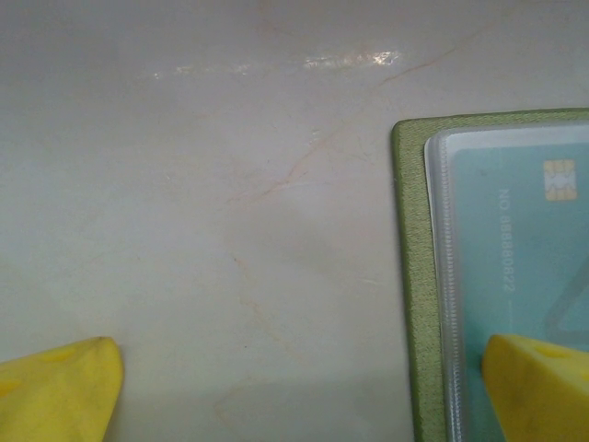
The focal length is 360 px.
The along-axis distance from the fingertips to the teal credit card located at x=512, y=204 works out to 2.6 centimeters.
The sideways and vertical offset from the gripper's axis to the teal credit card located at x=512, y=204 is 6.0 centimeters right and 3.2 centimeters up.
